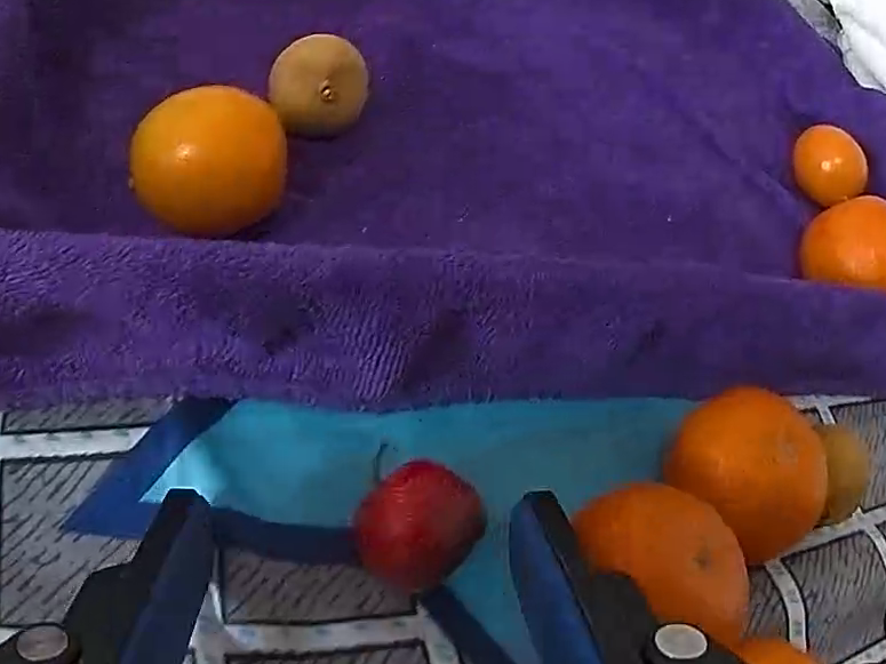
Edge to edge, the kiwi at [320, 73] spans 2.5 centimeters.
Of the purple towel and the red fruit, the one with the larger depth is the purple towel.
From the image, the width of the red fruit is estimated at 2.3 centimeters.
The distance from the camera to the kiwi at [320, 73] is 16.8 centimeters.
